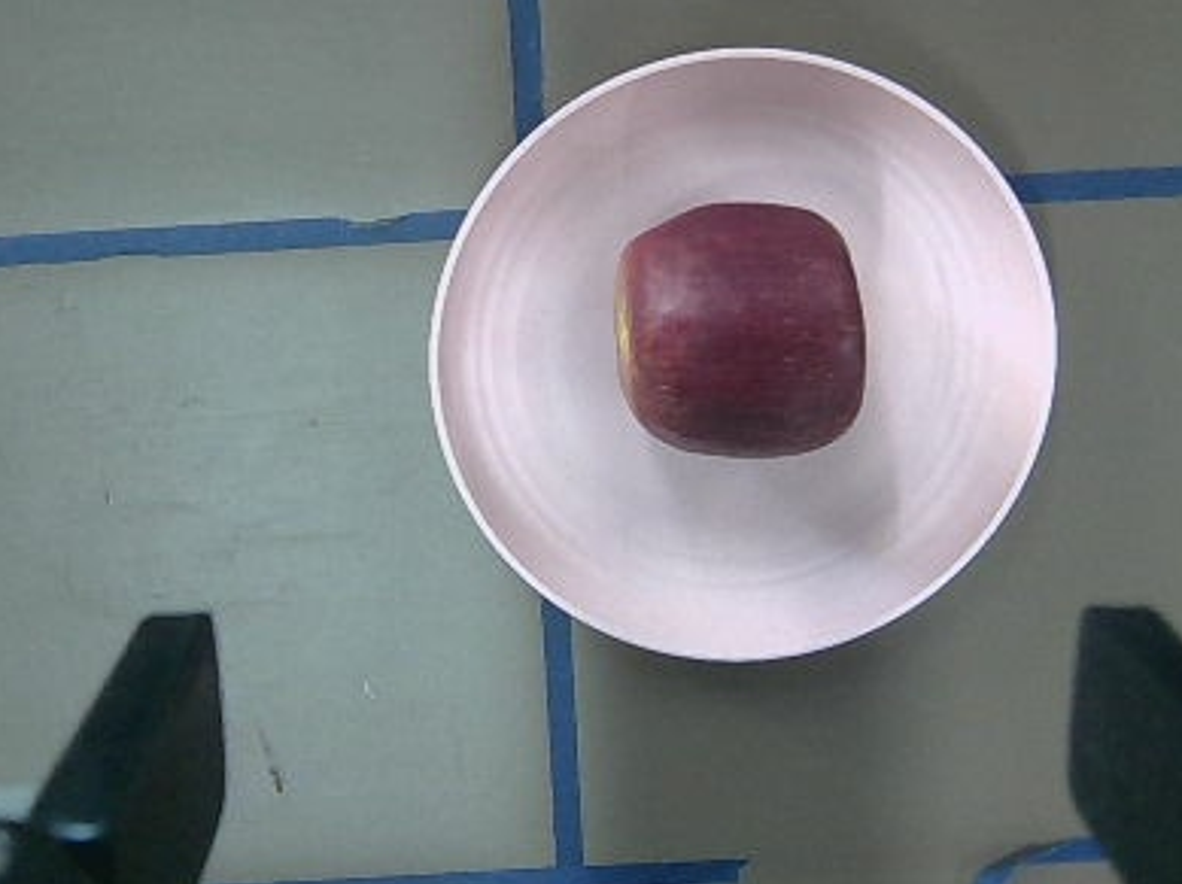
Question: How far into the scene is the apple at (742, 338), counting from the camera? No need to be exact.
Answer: about 39 cm

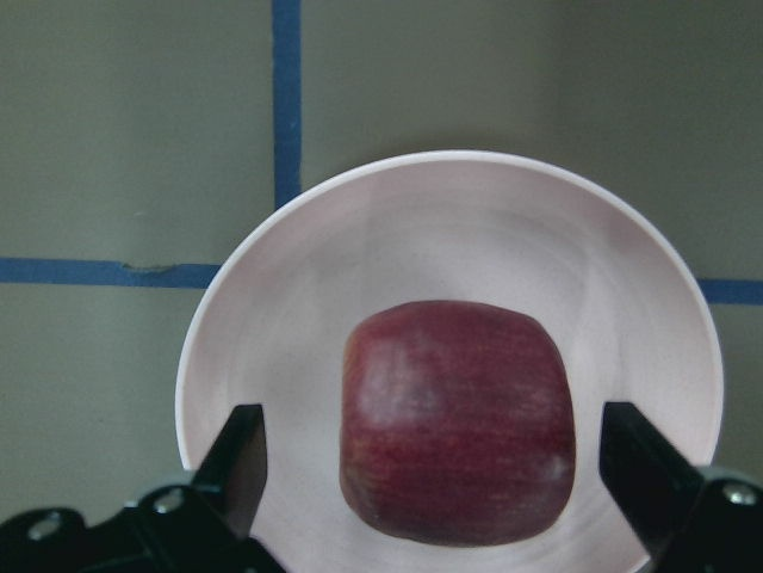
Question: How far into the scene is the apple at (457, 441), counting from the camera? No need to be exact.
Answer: about 14 cm

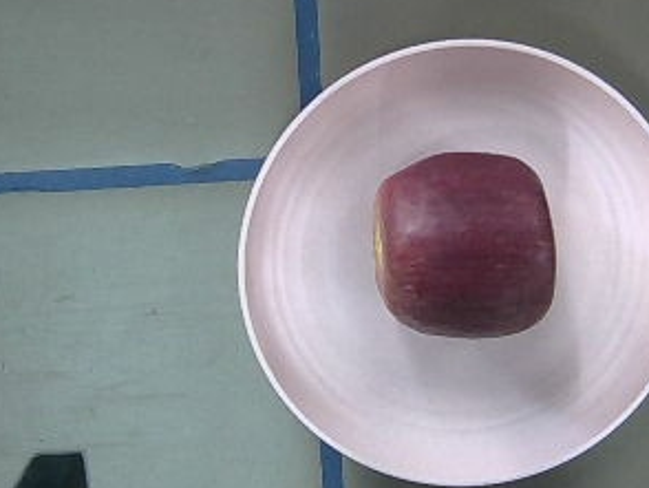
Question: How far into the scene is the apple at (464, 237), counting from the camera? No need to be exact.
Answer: about 39 cm

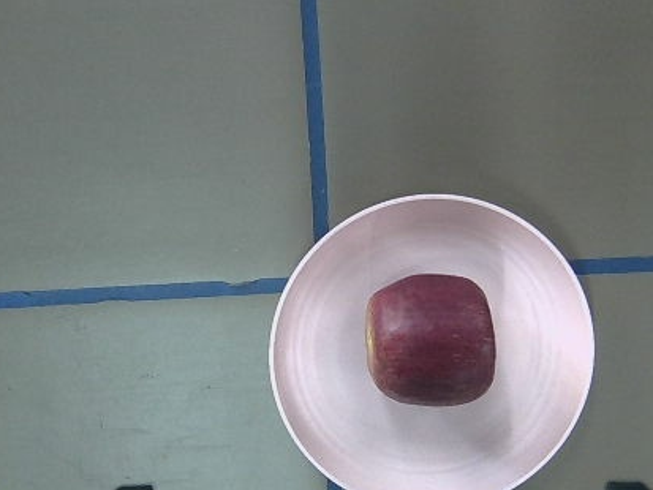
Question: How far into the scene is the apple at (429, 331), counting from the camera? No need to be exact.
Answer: about 39 cm

